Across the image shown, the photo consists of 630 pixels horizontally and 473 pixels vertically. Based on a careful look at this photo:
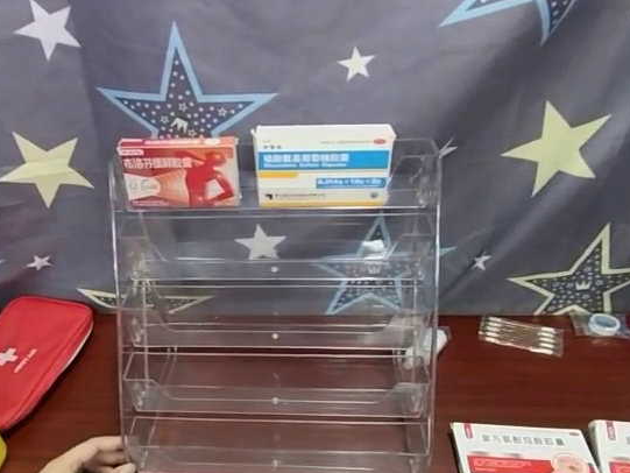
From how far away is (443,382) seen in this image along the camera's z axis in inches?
28.50

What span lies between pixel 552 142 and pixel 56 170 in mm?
583

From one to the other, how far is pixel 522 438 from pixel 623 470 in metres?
0.093

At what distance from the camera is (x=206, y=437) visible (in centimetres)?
61.6

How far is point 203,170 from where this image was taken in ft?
1.773

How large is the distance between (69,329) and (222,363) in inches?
8.63

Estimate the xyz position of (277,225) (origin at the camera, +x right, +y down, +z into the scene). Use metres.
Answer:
(-0.048, -0.015, 0.695)

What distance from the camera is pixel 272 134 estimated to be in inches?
20.96

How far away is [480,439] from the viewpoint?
61.1cm

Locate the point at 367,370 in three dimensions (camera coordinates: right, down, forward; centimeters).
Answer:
(6.7, 19.7, 74.2)

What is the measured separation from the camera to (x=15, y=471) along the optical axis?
1.901 feet

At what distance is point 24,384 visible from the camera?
0.646 meters

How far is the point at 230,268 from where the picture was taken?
76.2 cm

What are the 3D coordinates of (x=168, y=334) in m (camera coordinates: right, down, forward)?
(-0.211, 0.155, 0.778)

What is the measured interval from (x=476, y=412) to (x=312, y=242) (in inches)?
11.70

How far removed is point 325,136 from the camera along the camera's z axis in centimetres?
53.1

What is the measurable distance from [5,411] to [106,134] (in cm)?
38.5

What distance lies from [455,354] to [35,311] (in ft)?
1.933
